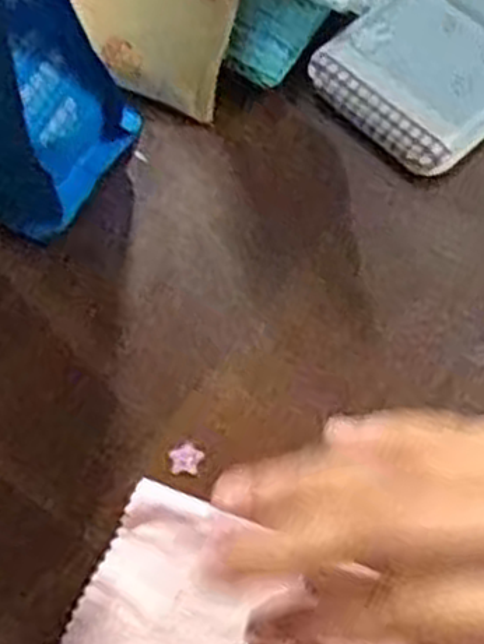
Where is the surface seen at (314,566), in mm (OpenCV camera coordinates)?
(18, 60, 259)

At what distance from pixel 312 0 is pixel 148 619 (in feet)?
0.73

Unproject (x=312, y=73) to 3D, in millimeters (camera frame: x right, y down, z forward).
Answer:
(27, -94, 400)

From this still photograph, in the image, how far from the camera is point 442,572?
0.812ft

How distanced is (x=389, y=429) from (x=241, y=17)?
0.18 metres

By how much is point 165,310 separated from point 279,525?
0.439 ft

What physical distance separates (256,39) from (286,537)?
20.6 cm

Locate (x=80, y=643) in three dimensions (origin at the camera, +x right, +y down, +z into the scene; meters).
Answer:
(-0.048, 0.098, 0.331)

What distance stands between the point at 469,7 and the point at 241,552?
242mm

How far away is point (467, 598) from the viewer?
246mm

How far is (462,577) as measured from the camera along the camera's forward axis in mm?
246

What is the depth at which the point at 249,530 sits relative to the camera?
268mm

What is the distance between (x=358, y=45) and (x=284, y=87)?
3.3 cm

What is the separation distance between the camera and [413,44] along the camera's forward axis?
400 millimetres

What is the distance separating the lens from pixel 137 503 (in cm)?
34.4

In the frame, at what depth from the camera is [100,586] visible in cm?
33.7

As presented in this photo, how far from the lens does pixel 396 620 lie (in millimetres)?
248

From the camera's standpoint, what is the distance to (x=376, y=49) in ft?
1.31
